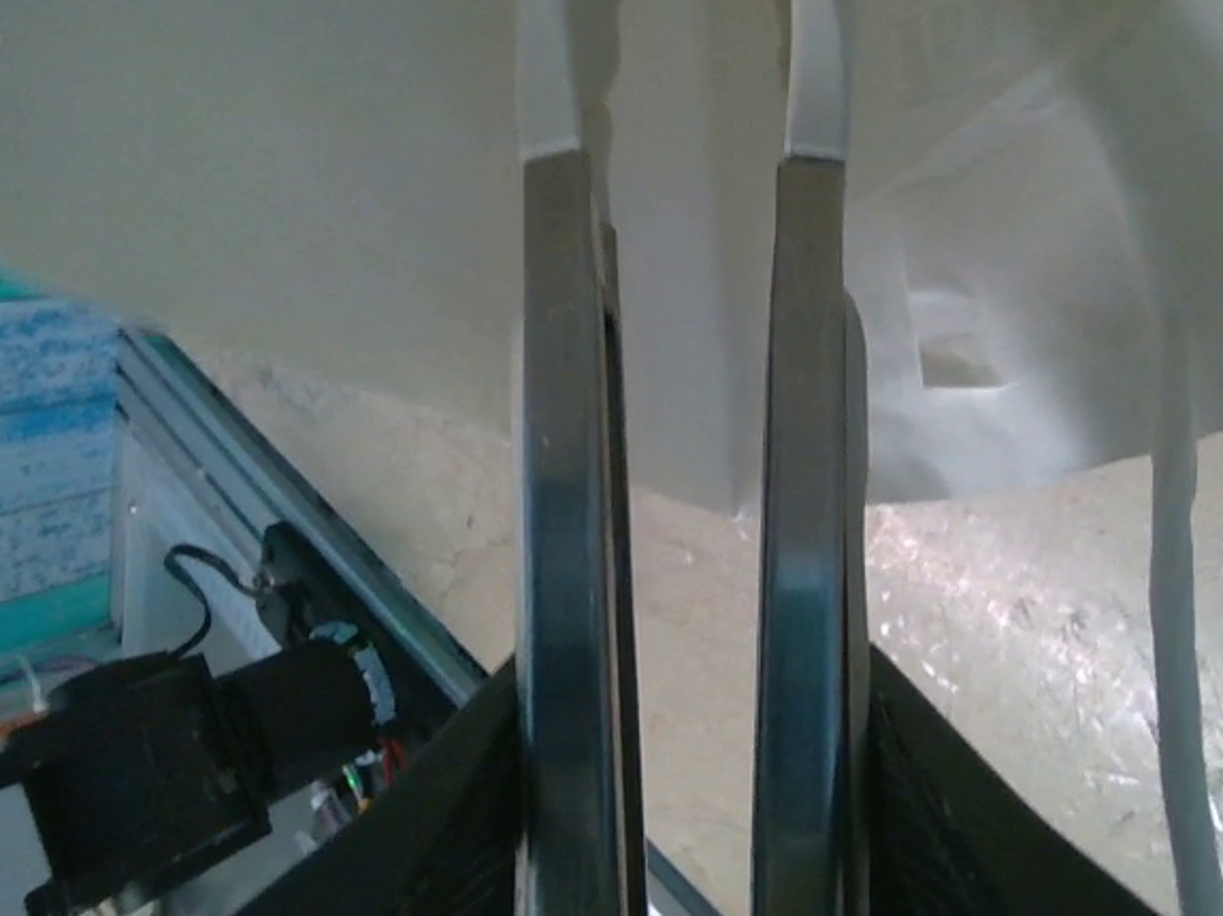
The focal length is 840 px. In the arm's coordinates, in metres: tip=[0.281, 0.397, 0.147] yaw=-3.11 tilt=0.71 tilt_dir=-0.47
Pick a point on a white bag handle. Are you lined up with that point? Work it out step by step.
White bag handle: pixel (1172, 640)
Where the gripper would land if lowered vertically: (1035, 458)
Gap right in the picture ≈ 0.032 m
Gap up in the picture ≈ -0.038 m
Picture right, in the arm's axes = (cos(yaw), sin(yaw)) = (cos(-3.11), sin(-3.11)) = (-1.000, -0.032)
Picture up, in the arm's axes = (-sin(yaw), cos(yaw)) = (0.032, -1.000)
Move = gap right · picture right + gap up · picture up = 0.032 · (-1.000, -0.032) + (-0.038) · (0.032, -1.000) = (-0.033, 0.037) m
New position = tip + move = (0.281, 0.397) + (-0.033, 0.037) = (0.248, 0.434) m
Length of the move = √((-0.033)² + 0.037²) = 0.050 m
Lined up (within 0.02 m)? 0.050 ≥ 0.02, so no
